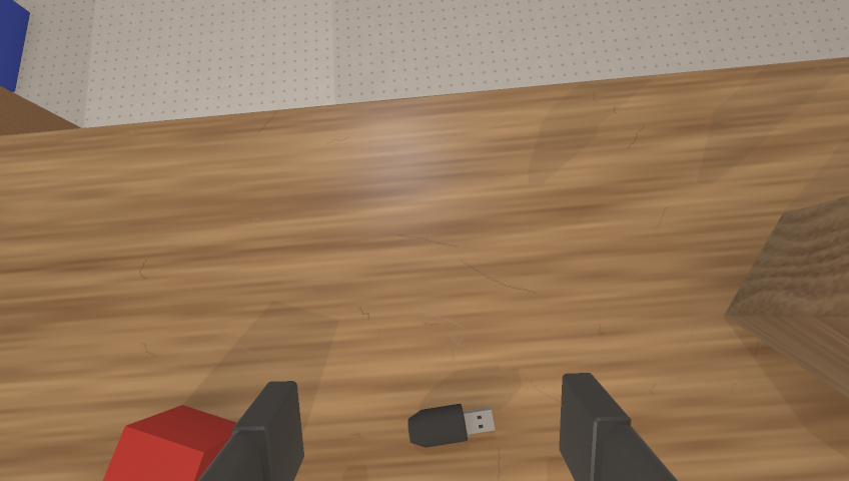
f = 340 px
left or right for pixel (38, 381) left
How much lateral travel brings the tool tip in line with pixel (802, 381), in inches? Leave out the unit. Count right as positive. 6.5
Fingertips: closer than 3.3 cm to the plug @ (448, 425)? nope
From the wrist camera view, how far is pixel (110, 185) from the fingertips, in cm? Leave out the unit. 20.4
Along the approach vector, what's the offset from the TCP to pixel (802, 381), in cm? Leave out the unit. 5.3
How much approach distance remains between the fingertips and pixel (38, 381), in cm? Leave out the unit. 6.4
